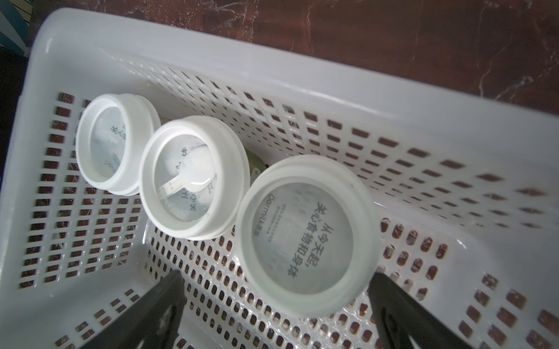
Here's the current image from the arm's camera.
Question: Could you figure out which of the pale perforated basket seen at (211, 51) and the spot at (228, 18) is farther away?
Answer: the spot at (228, 18)

Question: Which is nearer in depth, the spot at (115, 56) or the spot at (125, 222)?
Answer: the spot at (115, 56)

Question: what depth is the spot at (120, 185) at
Give it in cm. Roughly is fine. Spell it out.
Answer: fourteen centimetres

